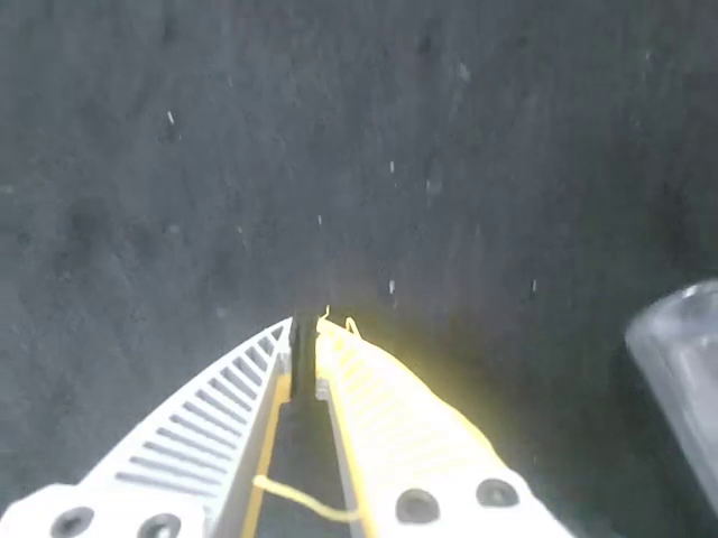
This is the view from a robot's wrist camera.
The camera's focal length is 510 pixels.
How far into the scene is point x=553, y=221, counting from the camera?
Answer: 13.7 cm.
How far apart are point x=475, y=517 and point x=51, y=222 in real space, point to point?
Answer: 13.2 cm.
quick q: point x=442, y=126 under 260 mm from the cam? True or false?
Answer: True.
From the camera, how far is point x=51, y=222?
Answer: 14.3 cm.
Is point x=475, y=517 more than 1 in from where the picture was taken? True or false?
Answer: True.
